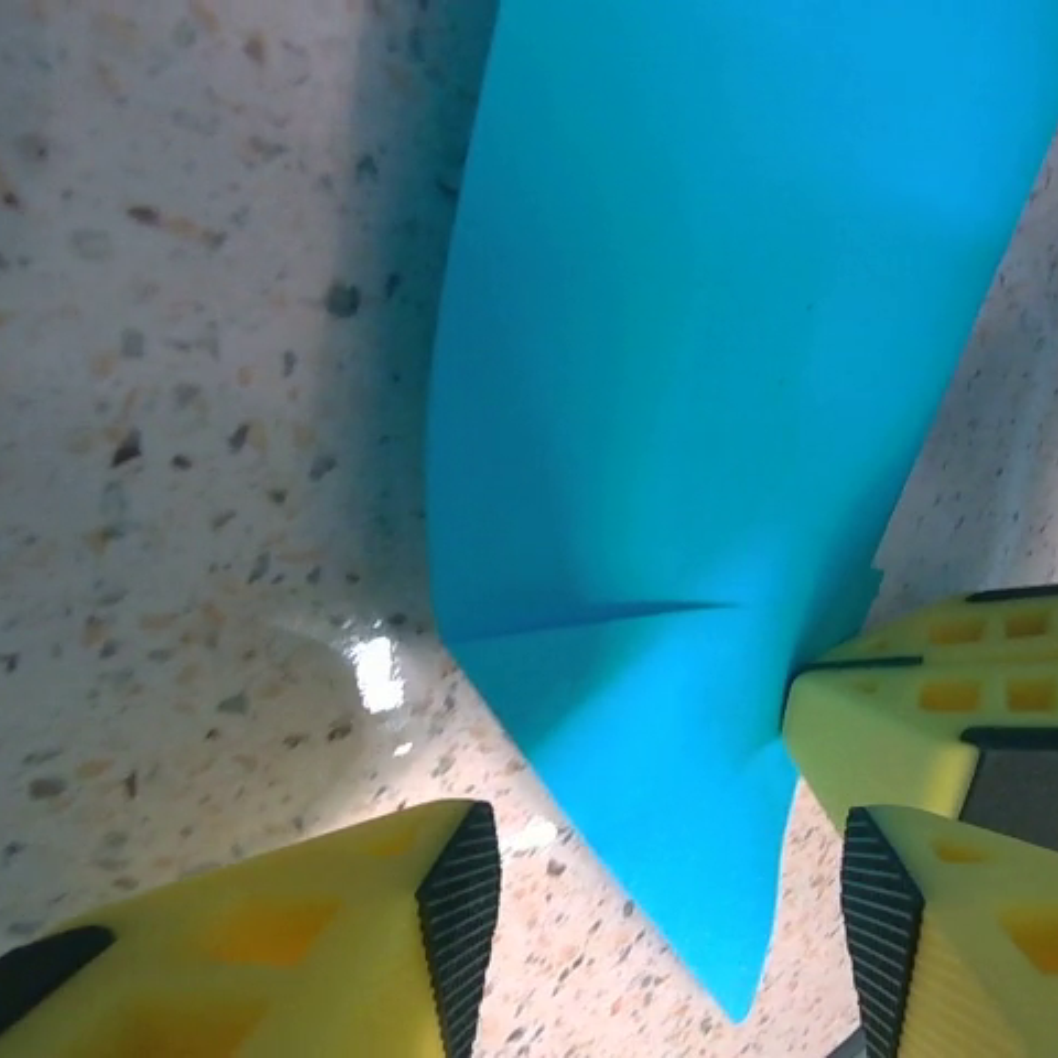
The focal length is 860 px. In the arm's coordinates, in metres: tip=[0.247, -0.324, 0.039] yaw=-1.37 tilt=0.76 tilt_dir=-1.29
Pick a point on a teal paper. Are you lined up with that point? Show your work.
Teal paper: pixel (739, 210)
Where the gripper would land if lowered straight down: (521, 725)
Error right in the picture ≈ 0.038 m
Error up in the picture ≈ 0.062 m
Picture right, in the arm's axes = (cos(yaw), sin(yaw)) = (cos(-1.37), sin(-1.37)) = (0.199, -0.980)
Picture up, in the arm's axes = (-sin(yaw), cos(yaw)) = (0.980, 0.199)
Move = error right × picture right + error up × picture up = 0.038 × (0.199, -0.980) + 0.062 × (0.980, 0.199) = (0.068, -0.025) m
Goal = tip + move = (0.247, -0.324) + (0.068, -0.025) = (0.315, -0.349) m
Length of the move = √(0.068² + (-0.025)²) = 0.072 m
Lined up (within 0.02 m)? 0.072 ≥ 0.02, so no
